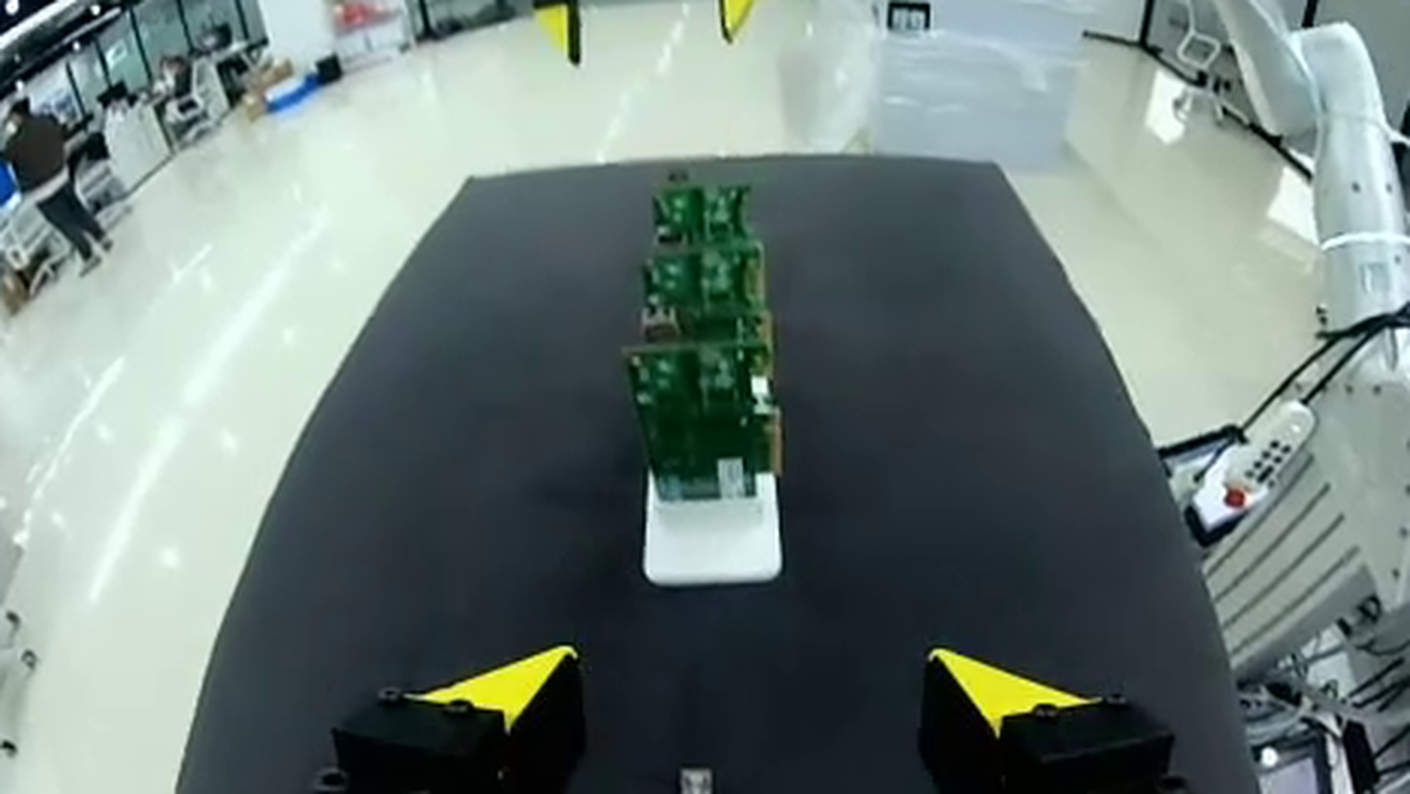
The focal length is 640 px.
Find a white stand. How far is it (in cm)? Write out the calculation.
Pixel: (698, 541)
Edge pixels: (648, 534), (778, 527)
Size in the image = √((778 - 648)² + (534 - 527)²) = 130 px
True size ≈ 7.8 cm
Depth = focal length × true size / size in the image = 640 × 7.8 / 130 = 38.4 cm
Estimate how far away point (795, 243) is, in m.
0.598
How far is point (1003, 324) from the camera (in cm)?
51.5
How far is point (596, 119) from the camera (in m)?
2.724
